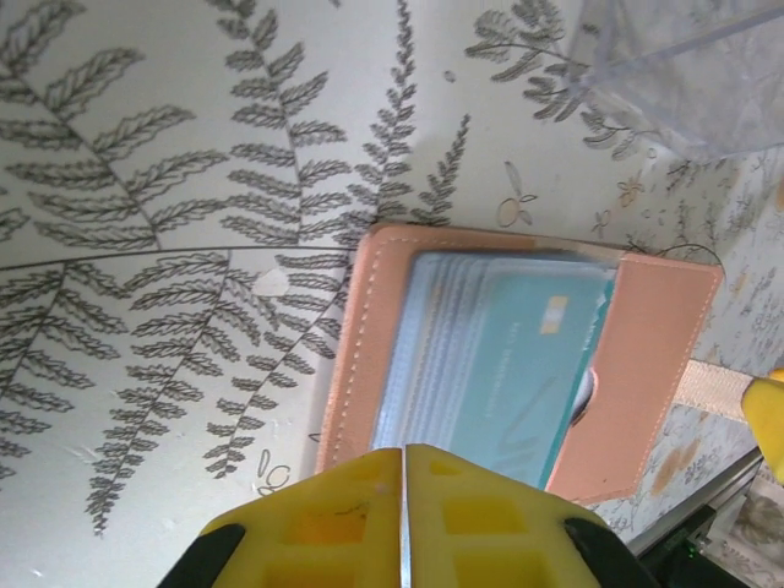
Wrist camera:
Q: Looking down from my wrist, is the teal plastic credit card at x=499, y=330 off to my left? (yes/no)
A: no
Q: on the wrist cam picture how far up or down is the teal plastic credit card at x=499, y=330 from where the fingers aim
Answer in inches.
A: 0.5 inches up
